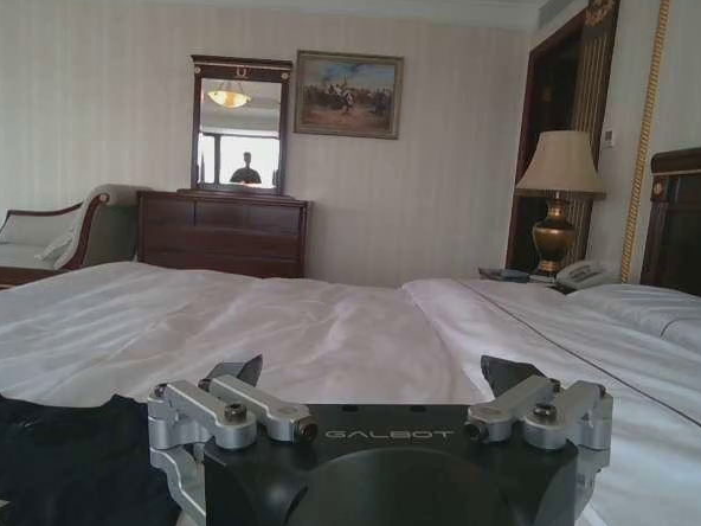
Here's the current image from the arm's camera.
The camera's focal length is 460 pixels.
1. What distance separates the spot at pixel x=47, y=410 from the camera?
61 cm
2. depth from camera for the spot at pixel x=83, y=5
340 cm
3. Which of the spot at pixel x=626, y=104 or the spot at pixel x=425, y=145 is the shorter distance from the camera?
the spot at pixel x=626, y=104
4. Can you tell how far the spot at pixel x=192, y=122 is from the camera?
349 cm
5. I'd like the distance from the camera to the spot at pixel x=338, y=333.
103 cm
